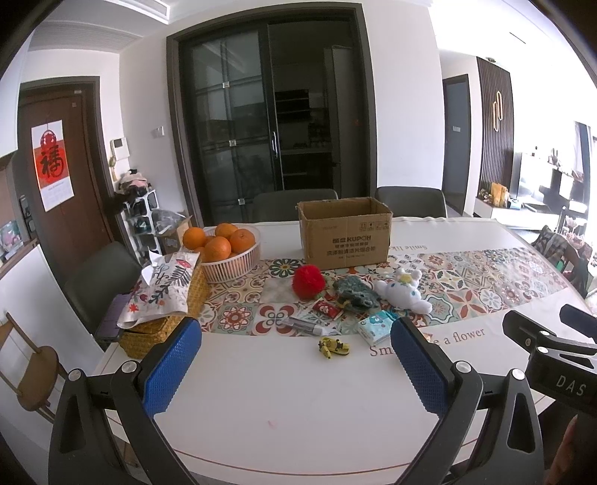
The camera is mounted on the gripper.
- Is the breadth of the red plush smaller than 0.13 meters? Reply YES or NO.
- YES.
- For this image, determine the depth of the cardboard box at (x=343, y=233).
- Looks like 0.558 meters.
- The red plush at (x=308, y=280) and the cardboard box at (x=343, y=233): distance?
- The distance is about 0.152 meters.
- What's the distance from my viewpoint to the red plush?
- 0.500 meters.
